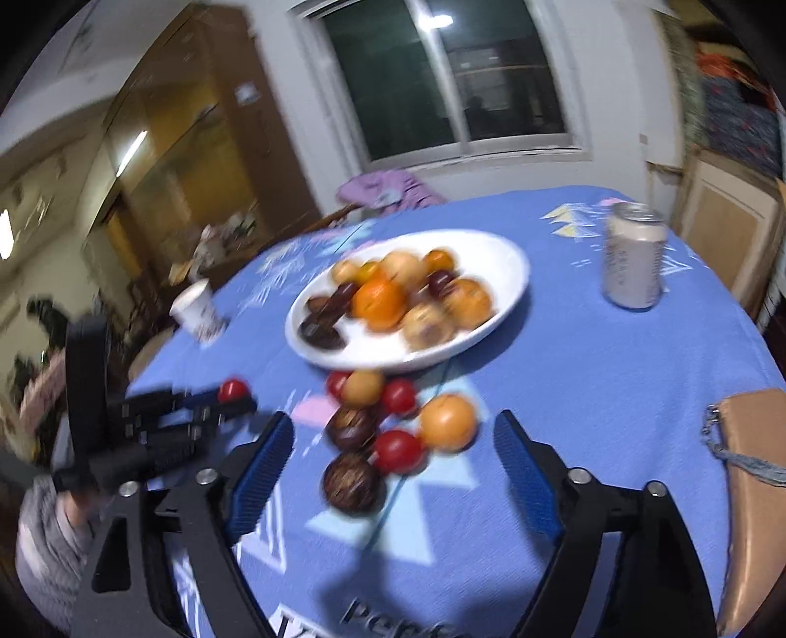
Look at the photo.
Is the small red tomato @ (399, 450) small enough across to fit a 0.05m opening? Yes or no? yes
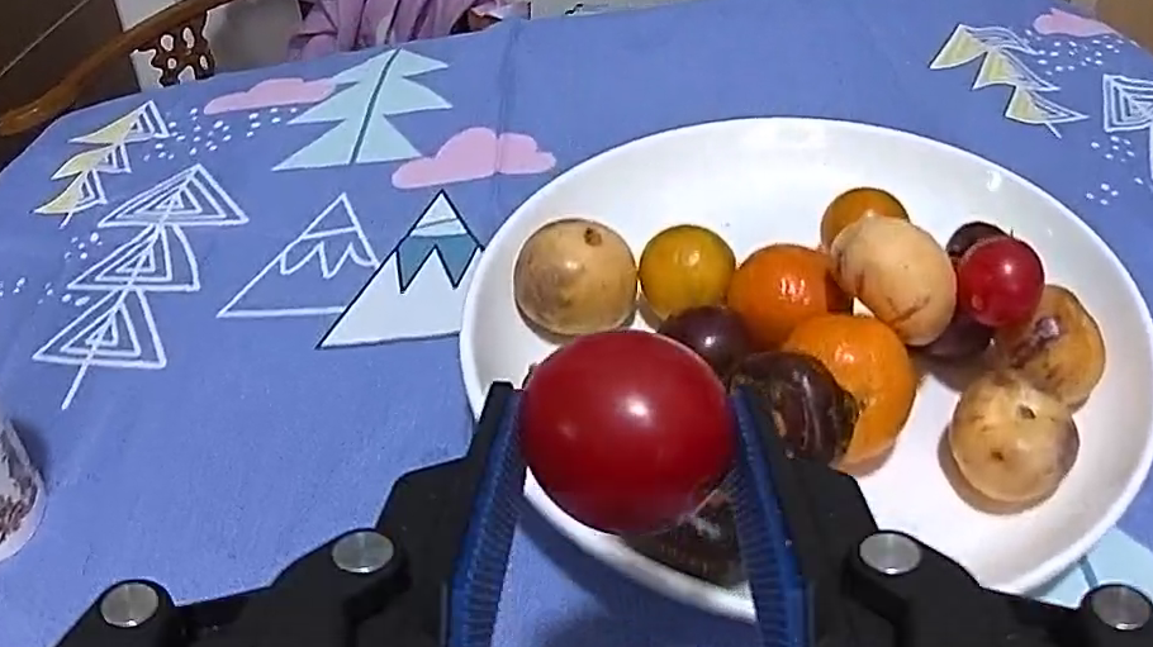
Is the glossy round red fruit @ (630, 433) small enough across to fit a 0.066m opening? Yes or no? yes
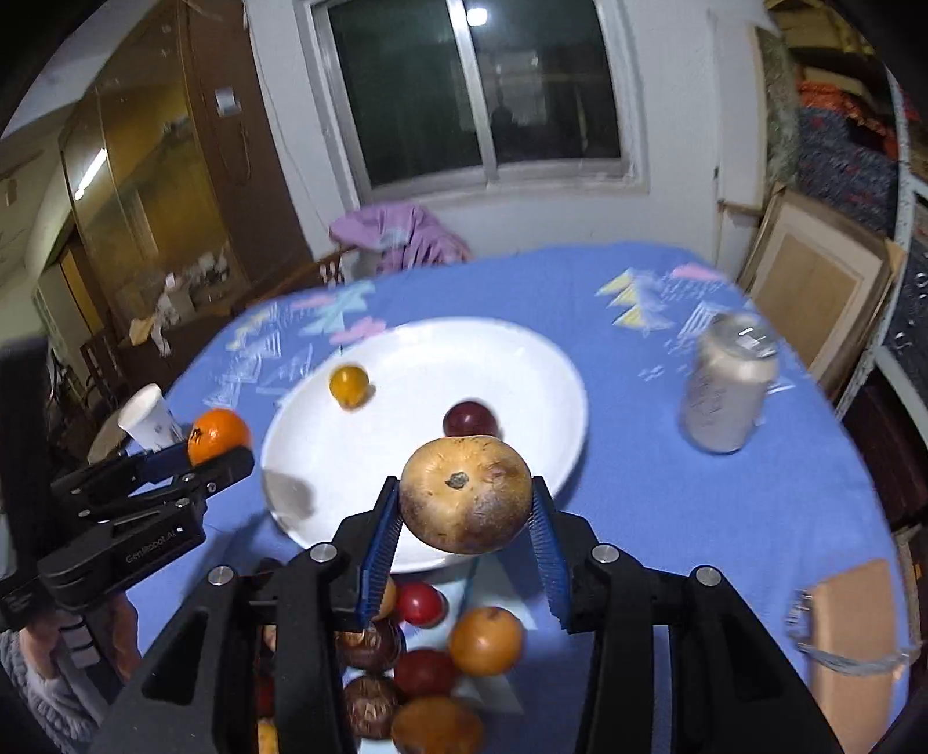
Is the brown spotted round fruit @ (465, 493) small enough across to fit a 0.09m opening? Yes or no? yes
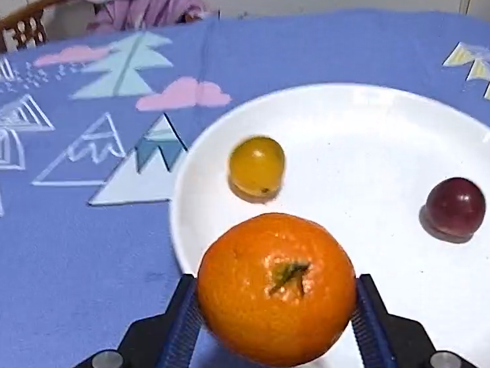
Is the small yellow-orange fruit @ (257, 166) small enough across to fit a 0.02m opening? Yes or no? no
